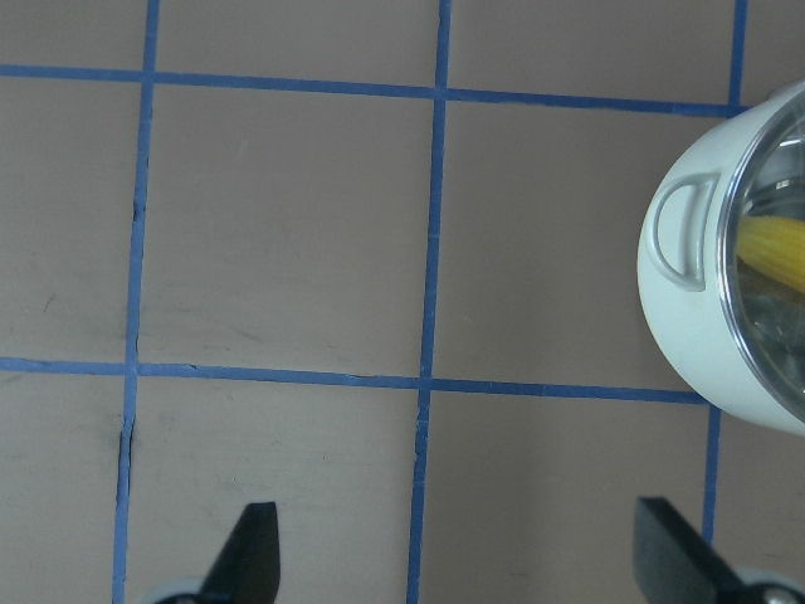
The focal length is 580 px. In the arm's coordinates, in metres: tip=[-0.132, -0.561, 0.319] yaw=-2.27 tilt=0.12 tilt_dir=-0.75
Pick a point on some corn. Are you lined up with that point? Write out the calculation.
Corn: pixel (770, 239)
Where the gripper would land: (419, 380)
Offset right in the image ≈ 0.240 m
Offset up in the image ≈ 0.103 m
Image right, in the arm's axes = (cos(yaw), sin(yaw)) = (cos(-2.27), sin(-2.27)) = (-0.644, -0.765)
Image up, in the arm's axes = (-sin(yaw), cos(yaw)) = (0.765, -0.644)
Move = offset right × image right + offset up × image up = 0.240 × (-0.644, -0.765) + 0.103 × (0.765, -0.644) = (-0.076, -0.250) m
Target = tip + move = (-0.132, -0.561) + (-0.076, -0.250) = (-0.208, -0.811) m
Distance to move = √((-0.076)² + (-0.250)²) = 0.261 m
Lined up (within 0.02 m)? 0.261 ≥ 0.02, so no
